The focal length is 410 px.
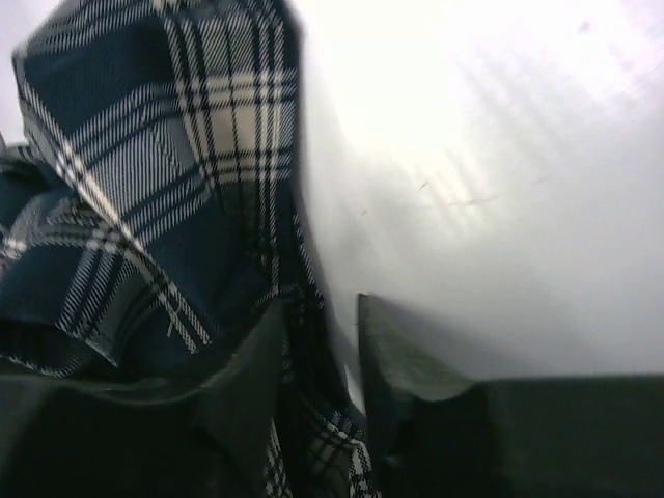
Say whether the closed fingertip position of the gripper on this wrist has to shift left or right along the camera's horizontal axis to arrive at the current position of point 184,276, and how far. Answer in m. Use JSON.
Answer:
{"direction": "left", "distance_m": 0.042}

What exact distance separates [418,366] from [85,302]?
107 mm

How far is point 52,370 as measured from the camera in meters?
0.131

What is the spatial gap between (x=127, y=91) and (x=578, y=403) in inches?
5.32

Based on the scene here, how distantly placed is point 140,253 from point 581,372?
138mm

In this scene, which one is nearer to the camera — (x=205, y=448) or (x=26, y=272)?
(x=205, y=448)

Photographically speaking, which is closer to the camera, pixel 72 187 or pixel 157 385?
pixel 157 385

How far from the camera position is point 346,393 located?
15.5cm

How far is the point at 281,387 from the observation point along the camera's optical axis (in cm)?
14.6

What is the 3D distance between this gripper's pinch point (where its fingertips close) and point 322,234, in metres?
0.024

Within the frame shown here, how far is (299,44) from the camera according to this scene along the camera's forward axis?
5.68 inches

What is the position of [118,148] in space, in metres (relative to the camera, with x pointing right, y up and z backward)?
(-0.065, 0.029, -0.124)

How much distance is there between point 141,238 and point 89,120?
0.125 ft

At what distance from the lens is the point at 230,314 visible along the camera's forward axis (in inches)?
5.33

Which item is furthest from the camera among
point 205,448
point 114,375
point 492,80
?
point 114,375

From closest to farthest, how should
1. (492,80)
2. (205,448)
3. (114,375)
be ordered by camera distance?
(205,448), (492,80), (114,375)

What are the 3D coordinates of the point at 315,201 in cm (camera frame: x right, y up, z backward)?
(-0.7, 1.6, -15.6)

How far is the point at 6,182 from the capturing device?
155 millimetres

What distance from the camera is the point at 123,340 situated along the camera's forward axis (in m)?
0.138

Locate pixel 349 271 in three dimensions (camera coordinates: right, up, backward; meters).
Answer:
(0.006, -0.010, -0.153)

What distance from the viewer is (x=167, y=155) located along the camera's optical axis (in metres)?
0.126

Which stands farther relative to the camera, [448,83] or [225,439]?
[448,83]

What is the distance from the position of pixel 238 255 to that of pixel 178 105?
0.168ft

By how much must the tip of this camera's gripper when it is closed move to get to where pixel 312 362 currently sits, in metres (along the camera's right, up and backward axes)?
(-0.003, -0.025, -0.002)

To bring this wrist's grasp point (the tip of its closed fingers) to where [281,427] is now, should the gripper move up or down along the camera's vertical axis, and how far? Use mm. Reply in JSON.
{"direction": "down", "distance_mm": 48}

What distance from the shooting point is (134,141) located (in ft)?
0.407
